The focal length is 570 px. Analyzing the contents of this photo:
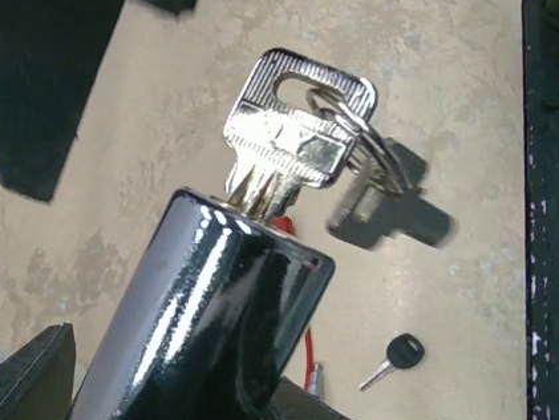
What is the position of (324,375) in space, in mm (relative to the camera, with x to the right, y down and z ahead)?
(38, 146, 509)

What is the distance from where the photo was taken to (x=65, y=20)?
13.4 cm

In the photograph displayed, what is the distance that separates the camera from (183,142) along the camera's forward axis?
661mm

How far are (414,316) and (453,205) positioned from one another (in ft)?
0.35

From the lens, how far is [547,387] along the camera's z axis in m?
0.46

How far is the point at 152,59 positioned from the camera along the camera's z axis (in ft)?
2.40

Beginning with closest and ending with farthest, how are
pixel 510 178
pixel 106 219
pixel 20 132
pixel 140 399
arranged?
pixel 140 399, pixel 20 132, pixel 510 178, pixel 106 219

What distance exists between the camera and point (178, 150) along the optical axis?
659mm

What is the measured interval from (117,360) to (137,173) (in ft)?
1.94

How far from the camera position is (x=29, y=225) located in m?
0.68

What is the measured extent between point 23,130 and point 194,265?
59 millimetres

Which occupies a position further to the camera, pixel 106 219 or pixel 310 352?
pixel 106 219

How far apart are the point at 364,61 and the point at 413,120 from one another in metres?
0.09

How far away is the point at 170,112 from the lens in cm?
68.7

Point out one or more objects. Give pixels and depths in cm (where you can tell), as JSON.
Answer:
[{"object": "shiny cylinder lock", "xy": [191, 324], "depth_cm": 9.1}, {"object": "silver key", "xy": [295, 125]}]

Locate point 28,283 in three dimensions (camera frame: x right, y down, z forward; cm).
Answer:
(-30.3, 8.8, 64.7)

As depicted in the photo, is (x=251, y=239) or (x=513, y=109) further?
(x=513, y=109)

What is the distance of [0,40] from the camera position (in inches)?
4.86
